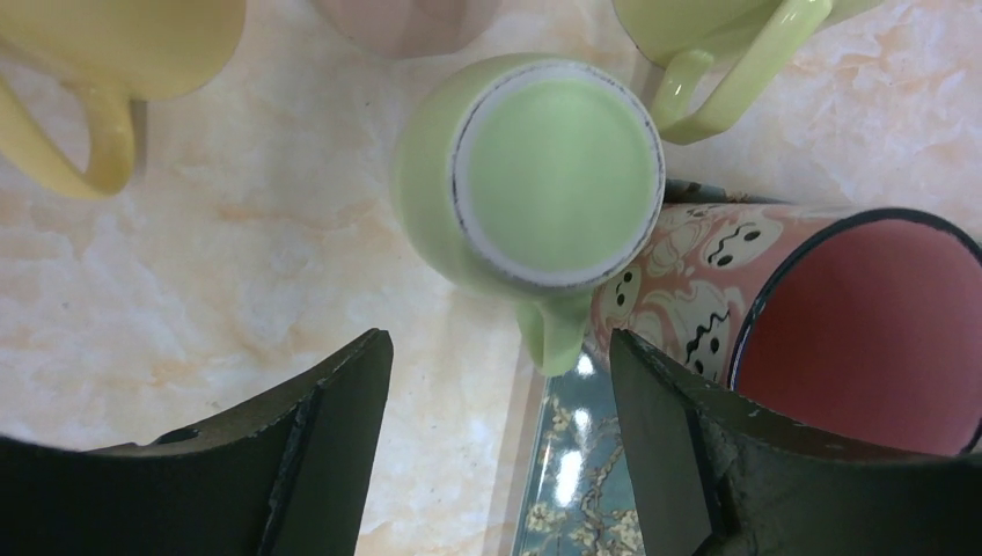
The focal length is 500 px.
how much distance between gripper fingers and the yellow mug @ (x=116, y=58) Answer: roughly 0.143 m
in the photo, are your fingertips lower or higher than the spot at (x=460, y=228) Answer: lower
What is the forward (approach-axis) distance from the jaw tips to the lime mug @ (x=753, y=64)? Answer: roughly 0.078 m
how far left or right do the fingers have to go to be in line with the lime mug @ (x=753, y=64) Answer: 0.084 m right
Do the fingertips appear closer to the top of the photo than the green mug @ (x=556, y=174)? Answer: no
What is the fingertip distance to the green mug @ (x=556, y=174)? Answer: roughly 0.054 m
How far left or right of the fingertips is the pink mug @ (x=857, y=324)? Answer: 0.120 m right
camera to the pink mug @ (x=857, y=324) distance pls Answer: roughly 0.166 m
